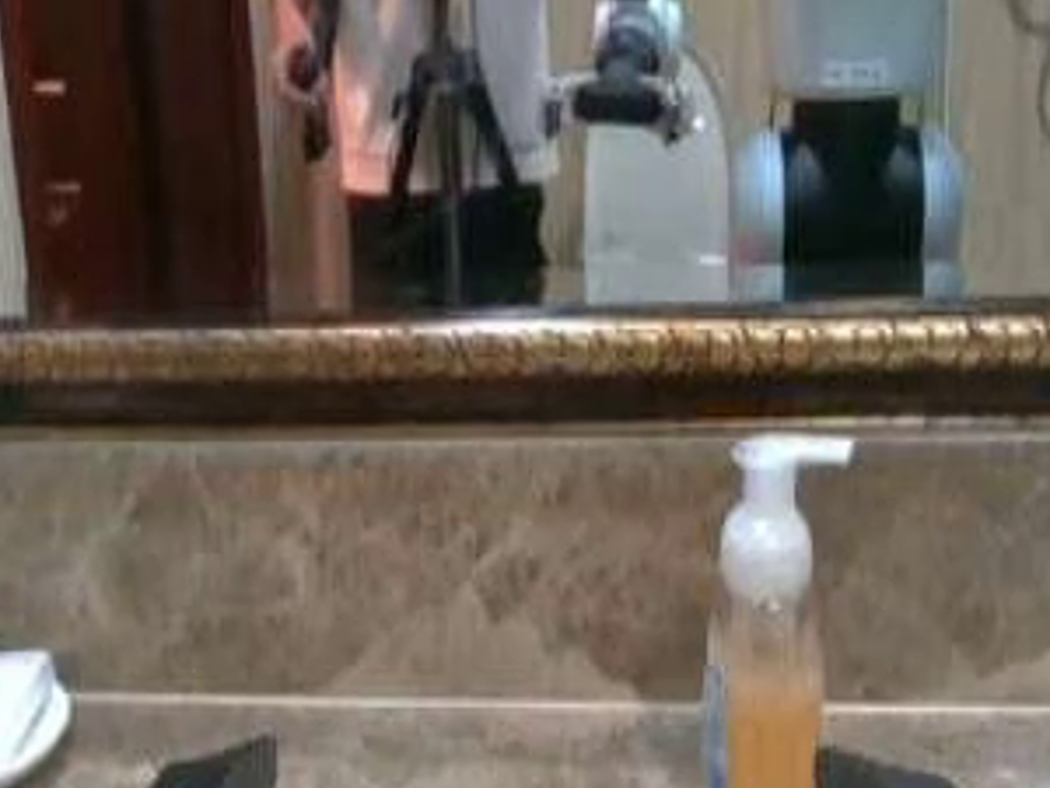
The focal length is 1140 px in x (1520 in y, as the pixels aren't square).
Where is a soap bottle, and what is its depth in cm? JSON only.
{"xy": [768, 663], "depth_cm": 50.7}
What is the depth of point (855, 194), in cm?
125.7
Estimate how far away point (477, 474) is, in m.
0.626
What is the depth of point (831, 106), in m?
1.249
